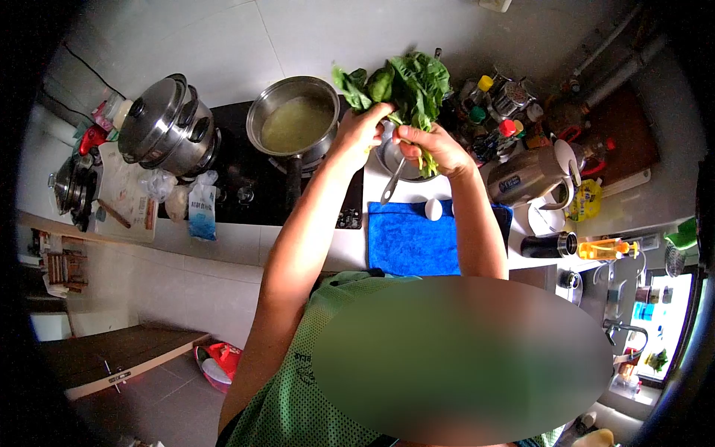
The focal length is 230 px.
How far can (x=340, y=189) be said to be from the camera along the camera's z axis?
313mm

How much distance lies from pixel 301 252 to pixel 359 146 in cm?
15.9

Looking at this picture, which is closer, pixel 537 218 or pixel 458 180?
pixel 458 180

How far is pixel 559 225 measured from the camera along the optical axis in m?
0.595

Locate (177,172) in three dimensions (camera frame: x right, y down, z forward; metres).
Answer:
(-0.582, -0.128, 0.527)

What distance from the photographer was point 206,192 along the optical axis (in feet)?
1.714

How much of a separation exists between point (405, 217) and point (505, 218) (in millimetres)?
303

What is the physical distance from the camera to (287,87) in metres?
0.522

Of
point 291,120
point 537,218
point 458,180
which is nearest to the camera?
point 458,180

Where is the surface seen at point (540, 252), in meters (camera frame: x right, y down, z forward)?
(0.577, 0.125, 0.586)

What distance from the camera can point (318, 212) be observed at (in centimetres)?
29.4

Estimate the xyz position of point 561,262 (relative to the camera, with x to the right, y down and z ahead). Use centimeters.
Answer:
(71.3, 17.5, 59.2)

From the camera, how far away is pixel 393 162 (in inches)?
23.87

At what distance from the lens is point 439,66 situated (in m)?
0.255

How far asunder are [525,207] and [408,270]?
0.410m

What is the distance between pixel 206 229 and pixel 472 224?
2.121 feet

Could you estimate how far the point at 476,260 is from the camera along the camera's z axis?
32.2 cm

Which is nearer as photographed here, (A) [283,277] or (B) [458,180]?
(A) [283,277]

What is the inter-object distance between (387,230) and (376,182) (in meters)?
0.129

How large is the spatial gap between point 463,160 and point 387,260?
1.093 feet

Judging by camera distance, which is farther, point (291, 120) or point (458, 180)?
point (291, 120)

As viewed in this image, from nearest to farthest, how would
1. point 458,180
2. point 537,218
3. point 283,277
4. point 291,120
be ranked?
1. point 283,277
2. point 458,180
3. point 291,120
4. point 537,218

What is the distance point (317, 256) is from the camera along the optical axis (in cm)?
31.3
